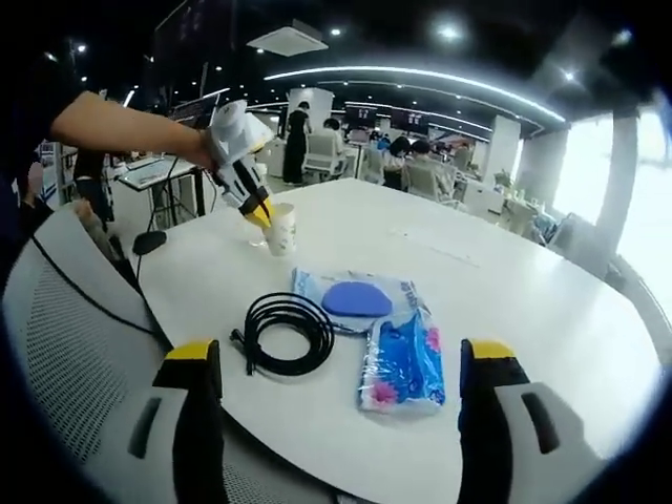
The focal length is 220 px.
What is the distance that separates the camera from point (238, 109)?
0.20m

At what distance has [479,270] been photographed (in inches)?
19.76

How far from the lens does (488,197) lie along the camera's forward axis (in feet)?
8.45

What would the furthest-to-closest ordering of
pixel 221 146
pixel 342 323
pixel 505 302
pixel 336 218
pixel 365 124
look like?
pixel 365 124 → pixel 336 218 → pixel 505 302 → pixel 342 323 → pixel 221 146

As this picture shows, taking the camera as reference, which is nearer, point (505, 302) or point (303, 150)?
point (505, 302)

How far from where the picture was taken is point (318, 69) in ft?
11.97

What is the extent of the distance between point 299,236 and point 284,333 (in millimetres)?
295

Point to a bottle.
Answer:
(254,233)

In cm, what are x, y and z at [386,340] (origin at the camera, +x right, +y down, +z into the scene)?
(6.3, 12.4, 27.2)

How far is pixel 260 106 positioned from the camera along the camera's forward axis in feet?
16.15

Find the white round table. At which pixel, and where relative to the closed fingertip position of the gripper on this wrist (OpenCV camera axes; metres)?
[515,273], offset (0.519, 0.023, 0.385)

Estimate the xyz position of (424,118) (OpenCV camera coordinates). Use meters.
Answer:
(1.239, -1.883, 2.657)

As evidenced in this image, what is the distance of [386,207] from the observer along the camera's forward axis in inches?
33.62

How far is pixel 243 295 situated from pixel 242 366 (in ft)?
0.44

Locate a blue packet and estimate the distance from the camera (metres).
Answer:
(404, 362), 0.231 metres

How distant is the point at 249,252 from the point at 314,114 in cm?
565.4

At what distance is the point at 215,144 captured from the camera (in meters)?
0.22

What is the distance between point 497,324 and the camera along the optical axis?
32.5 centimetres

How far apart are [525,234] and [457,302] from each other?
2.87 meters

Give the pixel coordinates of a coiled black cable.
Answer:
(286, 331)

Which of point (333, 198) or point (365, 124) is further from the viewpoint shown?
point (365, 124)
